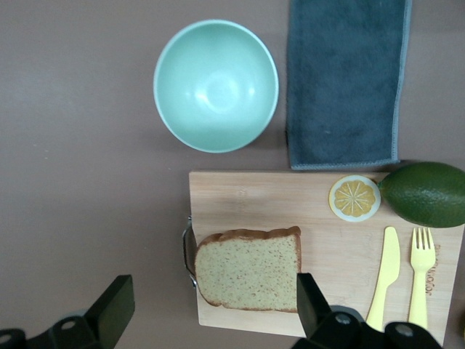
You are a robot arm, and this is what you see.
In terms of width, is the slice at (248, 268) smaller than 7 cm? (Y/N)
N.

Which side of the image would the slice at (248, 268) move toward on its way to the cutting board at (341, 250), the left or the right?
Right.

